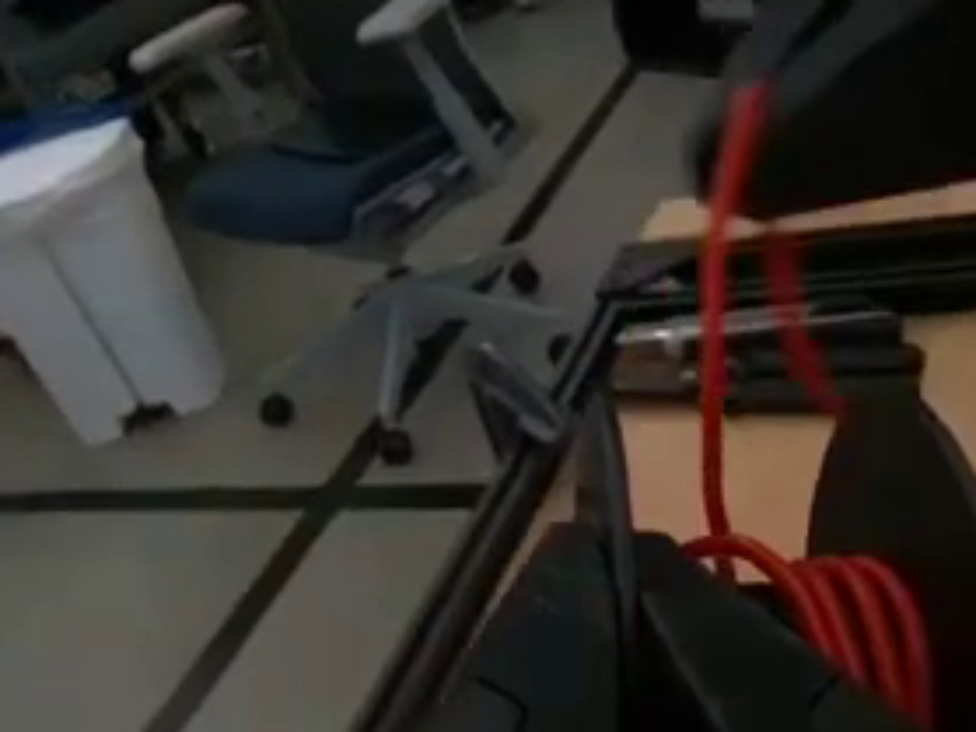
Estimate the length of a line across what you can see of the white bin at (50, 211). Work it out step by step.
Physical size ≈ 39.2 cm
Edges: (0, 320), (176, 253)
Apparent size = √((176 − 0)² + (320 − 253)²) = 188 px
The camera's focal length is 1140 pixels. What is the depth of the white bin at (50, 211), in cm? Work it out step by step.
Distance from the camera = focal length × physical size ÷ apparent size = 1140 × 39.2 ÷ 188 = 237.7 cm
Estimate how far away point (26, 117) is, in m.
3.10
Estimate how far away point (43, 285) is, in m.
2.34
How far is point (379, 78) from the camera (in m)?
2.06
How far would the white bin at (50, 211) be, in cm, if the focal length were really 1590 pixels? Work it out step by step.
Distance from the camera = focal length × physical size ÷ apparent size = 1590 × 39.2 ÷ 188 = 331.5 cm
